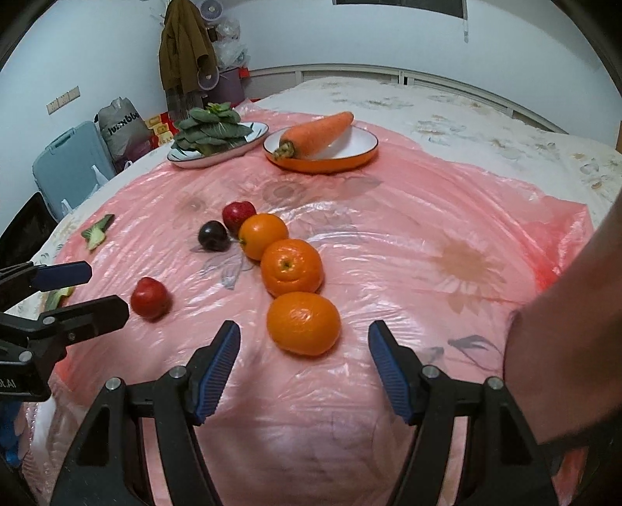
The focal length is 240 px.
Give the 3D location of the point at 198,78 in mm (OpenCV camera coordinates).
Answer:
(-746, -1280, 1186)

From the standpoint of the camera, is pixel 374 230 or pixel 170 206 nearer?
pixel 374 230

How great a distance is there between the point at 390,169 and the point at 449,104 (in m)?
0.762

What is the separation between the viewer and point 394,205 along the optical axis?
22.7 cm

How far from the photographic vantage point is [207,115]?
0.964 feet

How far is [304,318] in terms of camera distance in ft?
0.421

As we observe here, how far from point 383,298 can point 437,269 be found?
5.7 cm

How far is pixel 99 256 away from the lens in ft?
0.680

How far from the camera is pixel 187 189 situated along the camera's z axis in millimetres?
271

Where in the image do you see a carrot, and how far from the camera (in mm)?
[315, 132], 288 mm

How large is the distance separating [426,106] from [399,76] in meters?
1.040

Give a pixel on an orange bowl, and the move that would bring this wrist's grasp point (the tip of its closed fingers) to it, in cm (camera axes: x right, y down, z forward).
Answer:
(331, 164), offset (3.1, -15.5, 14.6)

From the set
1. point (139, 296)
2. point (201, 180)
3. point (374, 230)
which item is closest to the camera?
point (139, 296)

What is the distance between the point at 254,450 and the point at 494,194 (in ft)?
1.161

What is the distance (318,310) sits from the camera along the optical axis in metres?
0.132

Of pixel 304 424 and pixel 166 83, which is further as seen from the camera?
pixel 166 83

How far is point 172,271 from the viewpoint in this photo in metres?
0.190

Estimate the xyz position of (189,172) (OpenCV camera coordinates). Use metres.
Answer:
(-0.175, -0.133, 0.315)

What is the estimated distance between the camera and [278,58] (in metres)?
1.416
